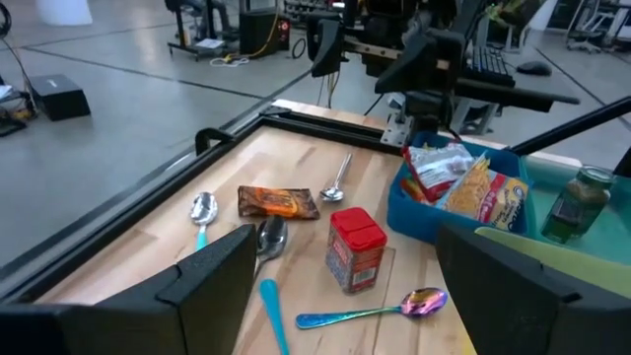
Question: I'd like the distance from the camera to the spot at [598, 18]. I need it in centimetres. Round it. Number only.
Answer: 511

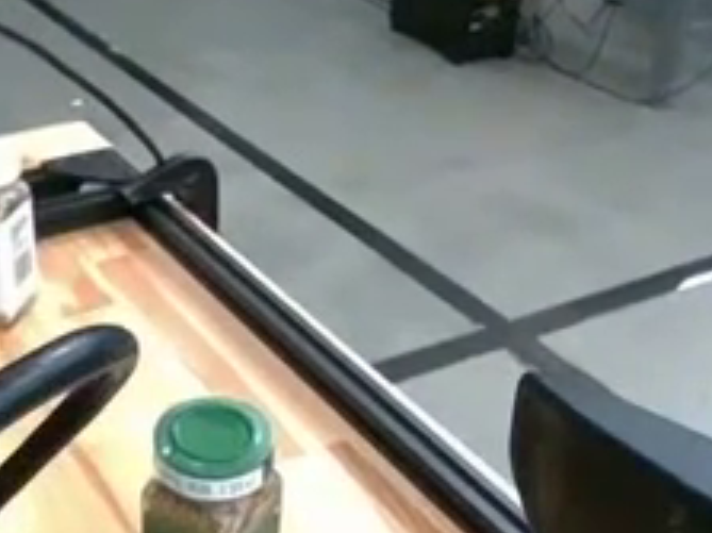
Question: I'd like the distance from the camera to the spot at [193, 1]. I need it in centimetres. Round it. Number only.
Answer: 418

